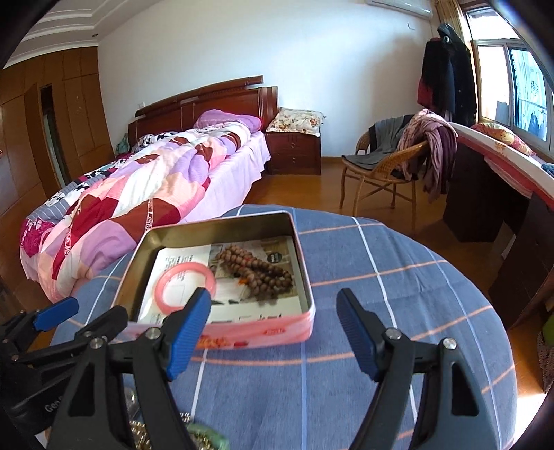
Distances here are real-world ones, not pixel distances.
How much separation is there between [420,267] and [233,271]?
0.23m

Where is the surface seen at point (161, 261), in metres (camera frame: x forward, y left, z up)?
(0.268, 0.151, -0.036)

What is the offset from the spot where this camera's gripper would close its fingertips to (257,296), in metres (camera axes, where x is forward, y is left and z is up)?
(0.091, 0.015, -0.028)

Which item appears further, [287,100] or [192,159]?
[287,100]

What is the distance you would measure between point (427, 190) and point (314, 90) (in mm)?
1689

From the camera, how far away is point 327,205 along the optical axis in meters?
1.56

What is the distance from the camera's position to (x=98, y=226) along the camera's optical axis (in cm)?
48.0

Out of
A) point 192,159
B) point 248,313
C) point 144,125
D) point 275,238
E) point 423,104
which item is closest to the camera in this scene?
point 248,313

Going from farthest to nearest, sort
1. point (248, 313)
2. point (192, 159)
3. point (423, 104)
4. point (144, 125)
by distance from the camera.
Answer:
point (144, 125) → point (423, 104) → point (192, 159) → point (248, 313)

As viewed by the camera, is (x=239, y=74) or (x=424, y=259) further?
(x=239, y=74)

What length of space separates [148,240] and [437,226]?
165.4 cm

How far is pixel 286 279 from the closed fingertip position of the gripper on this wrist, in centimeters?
9.8

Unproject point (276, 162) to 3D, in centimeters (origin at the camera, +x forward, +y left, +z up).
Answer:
(203.7, -6.2, 74.2)

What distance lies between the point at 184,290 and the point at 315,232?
0.623 ft

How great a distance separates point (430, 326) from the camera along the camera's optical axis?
0.15 meters

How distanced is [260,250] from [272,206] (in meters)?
0.12

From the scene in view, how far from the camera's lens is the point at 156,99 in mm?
2070

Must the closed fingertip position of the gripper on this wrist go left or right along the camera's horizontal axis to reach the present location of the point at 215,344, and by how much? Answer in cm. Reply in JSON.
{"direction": "left", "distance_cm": 5.0}

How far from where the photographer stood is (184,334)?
0.08 m

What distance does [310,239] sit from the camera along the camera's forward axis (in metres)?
0.29

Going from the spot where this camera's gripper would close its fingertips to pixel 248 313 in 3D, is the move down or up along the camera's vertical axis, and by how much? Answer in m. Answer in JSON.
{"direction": "down", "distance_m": 0.042}

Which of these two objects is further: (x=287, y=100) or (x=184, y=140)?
(x=287, y=100)

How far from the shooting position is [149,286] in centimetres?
23.3

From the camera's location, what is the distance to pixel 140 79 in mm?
1876

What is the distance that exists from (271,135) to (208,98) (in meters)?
0.88

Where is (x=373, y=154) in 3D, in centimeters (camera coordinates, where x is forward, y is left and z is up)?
(116.3, -65.5, 52.1)

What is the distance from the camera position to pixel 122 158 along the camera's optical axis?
5.642 feet
